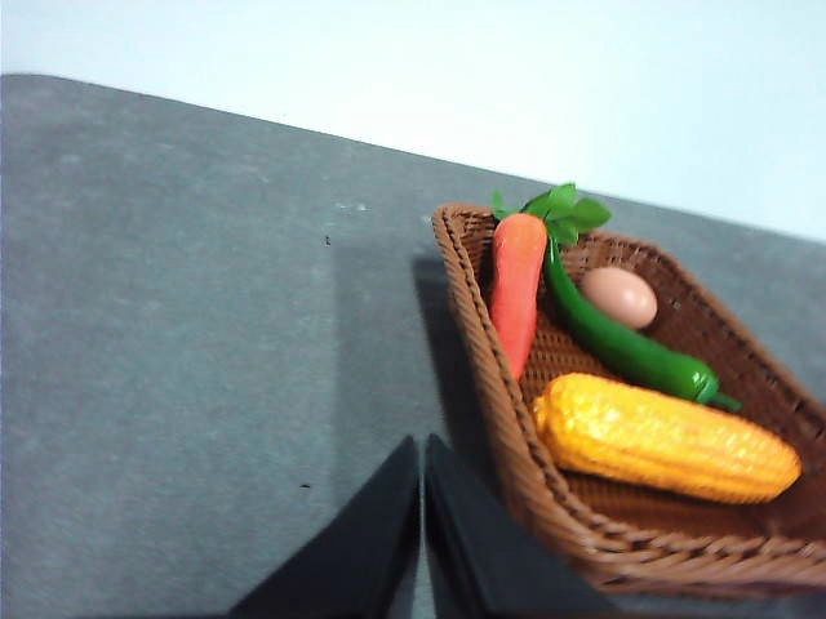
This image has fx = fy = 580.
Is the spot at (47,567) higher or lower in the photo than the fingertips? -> Lower
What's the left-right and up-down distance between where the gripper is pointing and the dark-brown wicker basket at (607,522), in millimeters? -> right 62; down 68
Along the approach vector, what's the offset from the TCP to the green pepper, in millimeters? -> 237
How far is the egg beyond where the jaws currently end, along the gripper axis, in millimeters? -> 292
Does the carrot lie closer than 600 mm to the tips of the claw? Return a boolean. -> True
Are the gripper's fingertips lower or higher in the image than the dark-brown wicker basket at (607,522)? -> Higher
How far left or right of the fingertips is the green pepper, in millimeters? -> right 129
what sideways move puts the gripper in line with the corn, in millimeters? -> right 113
